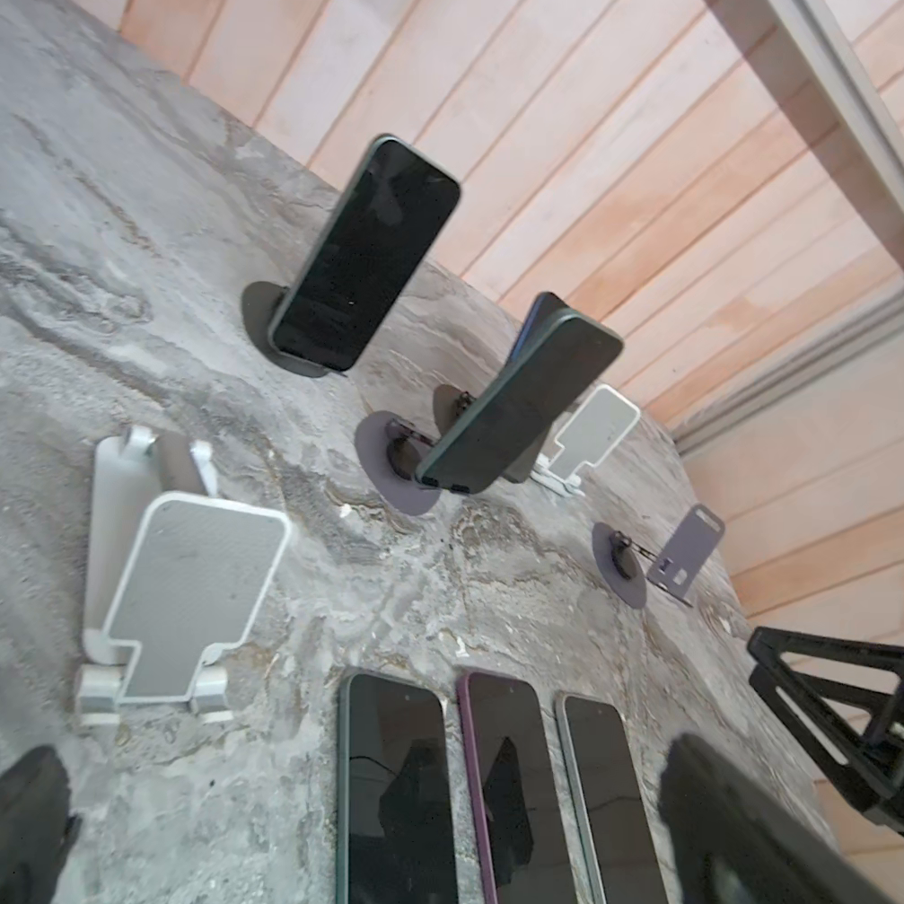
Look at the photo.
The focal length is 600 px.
(1) If I poke the white stand at pixel (x=186, y=552) on its right side, will it slide toward the centre of the photo?
Solution: no
(2) If the robot shifts sideways to the camera's left, does it go toward or away from the white stand at pixel (x=186, y=552)?
Solution: toward
